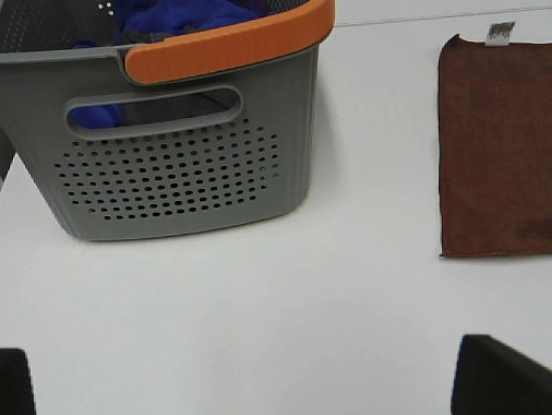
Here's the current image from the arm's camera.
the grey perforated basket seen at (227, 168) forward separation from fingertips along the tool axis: 0.310m
